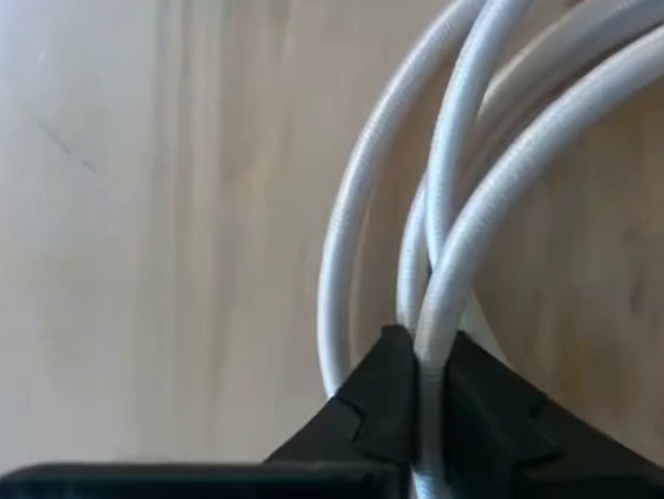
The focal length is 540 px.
<question>Compare the spot at pixel (600, 440) with the spot at pixel (178, 305): which one is closer to the camera?</question>
<answer>the spot at pixel (600, 440)</answer>
<question>Tell me if the spot at pixel (78, 204) is beyond 20 cm from the camera. Return a boolean.</question>
<answer>False</answer>
<question>Give me the range from the camera to the spot at pixel (235, 20). No need to be exact.</question>
<answer>Estimated at 10 cm.</answer>
<question>Can you see whether the spot at pixel (487, 218) or the spot at pixel (151, 128) is farther from the camera?</question>
<answer>Farther: the spot at pixel (151, 128)</answer>
<question>From where this photo was taken, how far away is the spot at pixel (47, 280)? No need to be exact.</question>
<answer>Roughly 11 cm from the viewpoint.</answer>
<question>What's the 3D distance the spot at pixel (178, 305) to the spot at pixel (78, 204)? No need to be exact.</question>
<answer>Straight line: 3 cm.</answer>
<question>What's the distance between the spot at pixel (600, 440) and the spot at pixel (235, 20)? No need to be exact.</question>
<answer>Around 9 cm.</answer>
